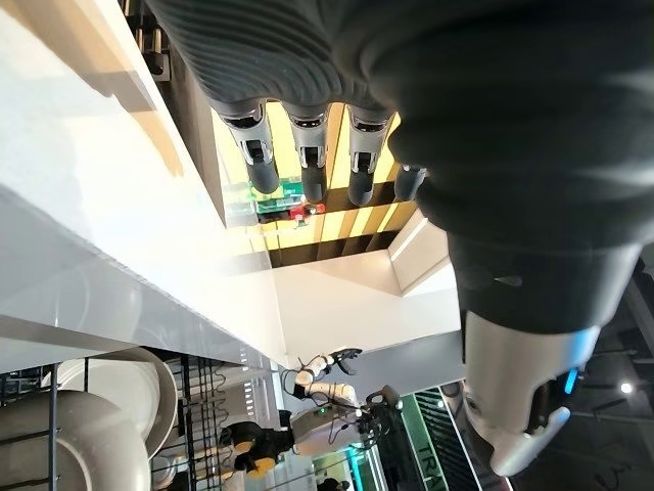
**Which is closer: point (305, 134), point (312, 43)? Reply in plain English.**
Going with point (312, 43).

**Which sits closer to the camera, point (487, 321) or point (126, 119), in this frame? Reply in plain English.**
point (487, 321)

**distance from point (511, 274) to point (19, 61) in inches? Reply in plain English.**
Around 4.8 inches, point to point.

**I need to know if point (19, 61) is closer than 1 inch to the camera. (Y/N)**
N

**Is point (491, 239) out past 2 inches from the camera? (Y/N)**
Y

